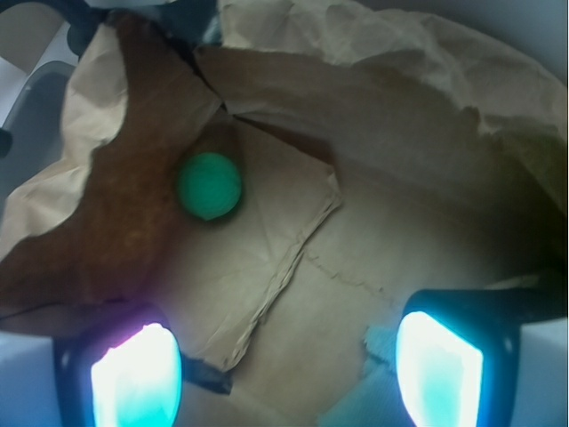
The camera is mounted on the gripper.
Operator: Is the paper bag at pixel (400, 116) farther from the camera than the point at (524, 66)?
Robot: Yes
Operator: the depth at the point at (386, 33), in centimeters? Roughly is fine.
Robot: 9 cm
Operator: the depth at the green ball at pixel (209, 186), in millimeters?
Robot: 192 mm
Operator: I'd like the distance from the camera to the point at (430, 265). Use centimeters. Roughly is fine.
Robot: 19 cm
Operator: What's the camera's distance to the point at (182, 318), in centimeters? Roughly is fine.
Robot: 21 cm
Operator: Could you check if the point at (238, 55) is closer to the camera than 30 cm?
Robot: Yes
